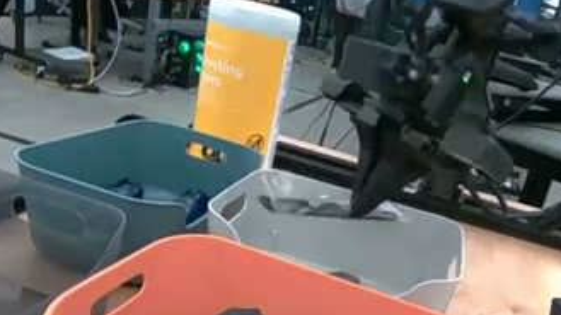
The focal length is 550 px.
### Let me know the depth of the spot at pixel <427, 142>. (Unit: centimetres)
39.3 cm

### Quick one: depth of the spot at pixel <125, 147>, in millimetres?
584 mm

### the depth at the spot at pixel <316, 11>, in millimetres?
4420 mm

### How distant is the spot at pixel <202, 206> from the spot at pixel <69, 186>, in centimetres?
17.0 cm

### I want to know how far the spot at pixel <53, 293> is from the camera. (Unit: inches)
16.3 in

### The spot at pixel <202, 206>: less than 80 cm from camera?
yes

